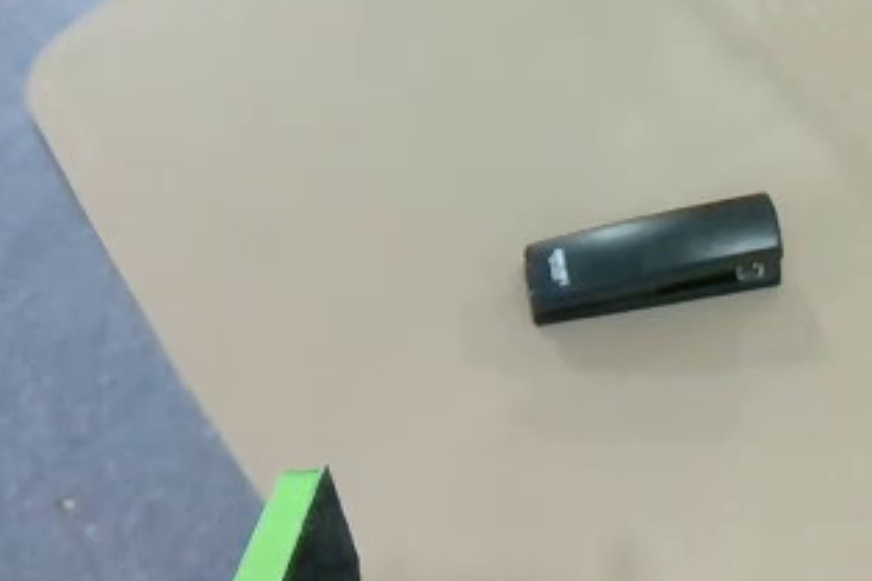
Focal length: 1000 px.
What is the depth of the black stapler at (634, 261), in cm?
43.8
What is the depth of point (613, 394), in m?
0.457
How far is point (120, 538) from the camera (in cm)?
129.4
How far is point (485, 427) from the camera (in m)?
0.453
